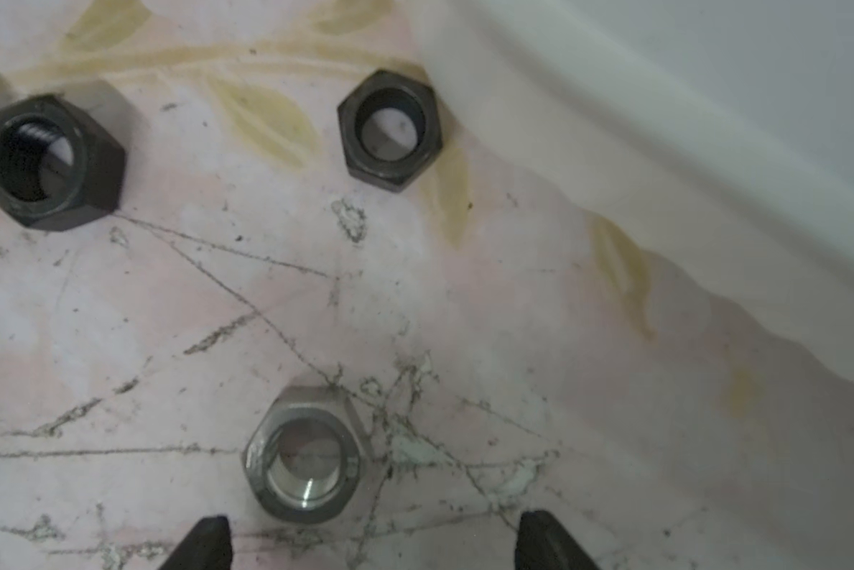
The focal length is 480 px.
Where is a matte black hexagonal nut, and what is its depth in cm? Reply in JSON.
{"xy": [48, 162], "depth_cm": 11.0}
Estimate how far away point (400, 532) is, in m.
0.109
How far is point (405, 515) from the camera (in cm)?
10.9
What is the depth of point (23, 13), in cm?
11.2
